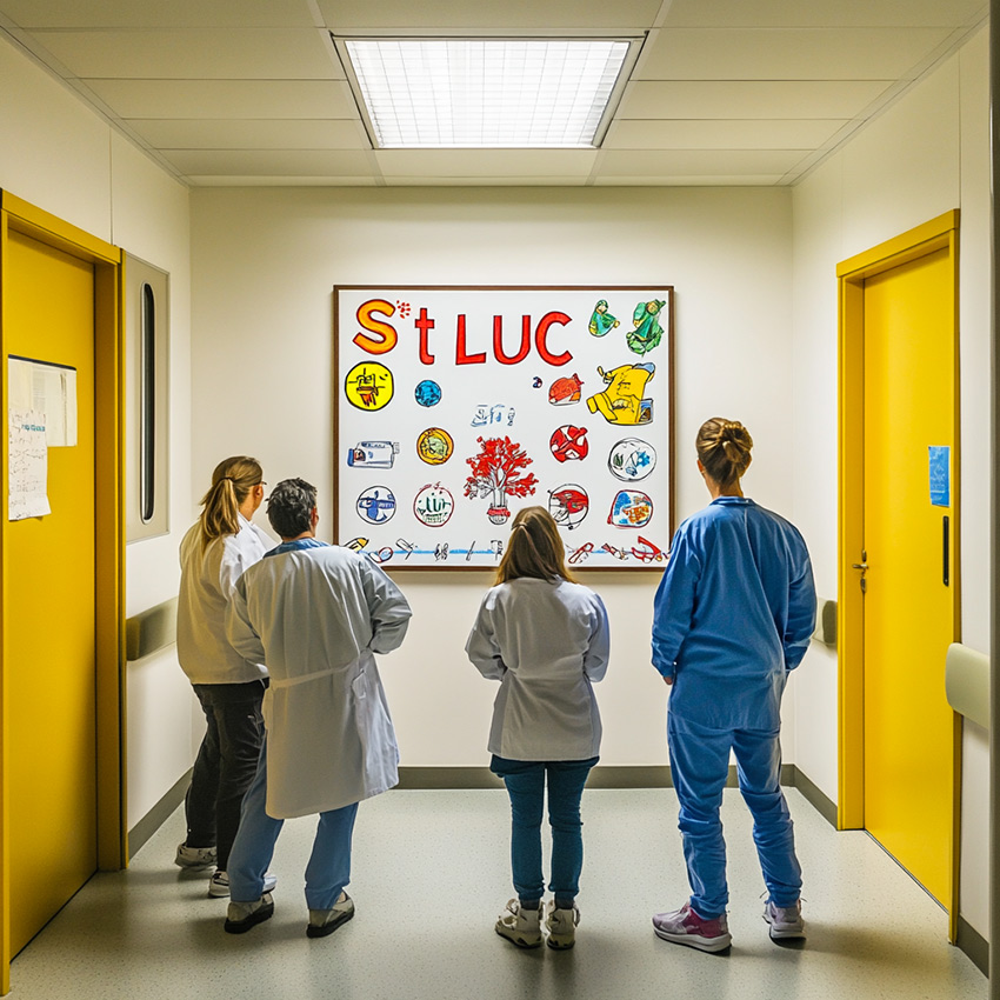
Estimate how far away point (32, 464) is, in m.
2.81
